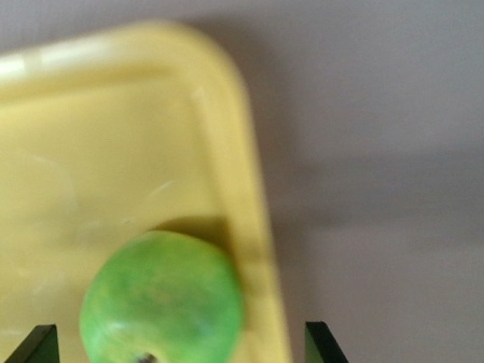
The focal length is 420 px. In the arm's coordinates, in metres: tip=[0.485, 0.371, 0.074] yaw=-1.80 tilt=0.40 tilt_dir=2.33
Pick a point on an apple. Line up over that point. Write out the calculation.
Apple: pixel (162, 319)
Going straight down, the gripper lands at: (197, 289)
Offset right in the image: about -0.011 m
Offset up in the image: about -0.005 m
Image right, in the arm's axes = (cos(yaw), sin(yaw)) = (cos(-1.80), sin(-1.80)) = (-0.227, -0.974)
Image up, in the arm's axes = (-sin(yaw), cos(yaw)) = (0.974, -0.227)
Move = offset right * image right + offset up * image up = -0.011 * (-0.227, -0.974) + (-0.005) * (0.974, -0.227) = (-0.002, 0.012) m
New position = tip + move = (0.485, 0.371) + (-0.002, 0.012) = (0.483, 0.383) m
Length of the move = sqrt((-0.002)^2 + 0.012^2) = 0.012 m
Lined up before the move (within 0.02 m)? 0.012 < 0.02, so yes
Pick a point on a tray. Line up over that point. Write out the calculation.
Tray: pixel (24, 167)
Going straight down, the gripper lands at: (197, 289)
Offset right in the image: about -0.108 m
Offset up in the image: about 0.032 m
Image right, in the arm's axes = (cos(yaw), sin(yaw)) = (cos(-1.80), sin(-1.80)) = (-0.227, -0.974)
Image up, in the arm's axes = (-sin(yaw), cos(yaw)) = (0.974, -0.227)
Move = offset right * image right + offset up * image up = -0.108 * (-0.227, -0.974) + 0.032 * (0.974, -0.227) = (0.056, 0.098) m
New position = tip + move = (0.485, 0.371) + (0.056, 0.098) = (0.541, 0.469) m
Length of the move = sqrt(0.056^2 + 0.098^2) = 0.113 m
Lined up before the move (within 0.02 m)? 0.113 >= 0.02, so no
